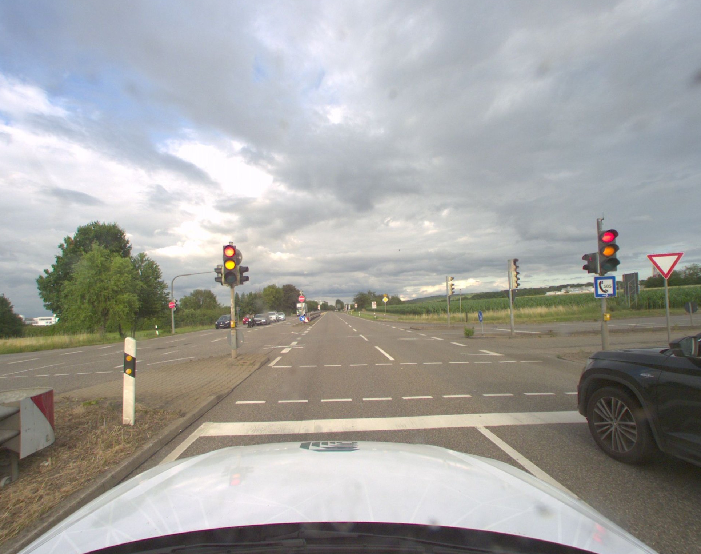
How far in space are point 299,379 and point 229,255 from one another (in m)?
4.56

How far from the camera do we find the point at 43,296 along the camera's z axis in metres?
31.2

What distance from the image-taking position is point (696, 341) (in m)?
3.01

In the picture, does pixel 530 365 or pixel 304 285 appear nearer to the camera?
pixel 530 365

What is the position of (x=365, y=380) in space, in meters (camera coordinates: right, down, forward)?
(0.29, 2.16, 7.31)

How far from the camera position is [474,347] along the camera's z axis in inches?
547

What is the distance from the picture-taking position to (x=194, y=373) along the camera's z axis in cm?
822

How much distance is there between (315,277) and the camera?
35080 mm

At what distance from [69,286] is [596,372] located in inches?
1453

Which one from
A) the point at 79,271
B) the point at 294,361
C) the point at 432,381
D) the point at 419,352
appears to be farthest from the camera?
the point at 79,271

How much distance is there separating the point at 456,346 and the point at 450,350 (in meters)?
1.35

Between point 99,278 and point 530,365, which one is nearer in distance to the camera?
point 530,365

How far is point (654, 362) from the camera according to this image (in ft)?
10.6

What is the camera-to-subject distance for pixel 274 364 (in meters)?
9.74

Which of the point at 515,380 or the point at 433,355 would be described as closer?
the point at 515,380

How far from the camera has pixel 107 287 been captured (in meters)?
29.1

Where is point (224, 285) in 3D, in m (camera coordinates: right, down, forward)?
(-3.85, 0.26, 10.46)

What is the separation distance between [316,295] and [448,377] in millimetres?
27794

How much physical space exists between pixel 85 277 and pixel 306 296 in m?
19.2

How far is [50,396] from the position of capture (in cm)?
305

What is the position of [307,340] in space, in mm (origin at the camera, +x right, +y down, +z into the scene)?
(-2307, 3298, 18282)

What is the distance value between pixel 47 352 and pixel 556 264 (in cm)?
2849

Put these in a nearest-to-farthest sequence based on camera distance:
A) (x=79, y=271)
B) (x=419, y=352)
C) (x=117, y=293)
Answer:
1. (x=419, y=352)
2. (x=79, y=271)
3. (x=117, y=293)
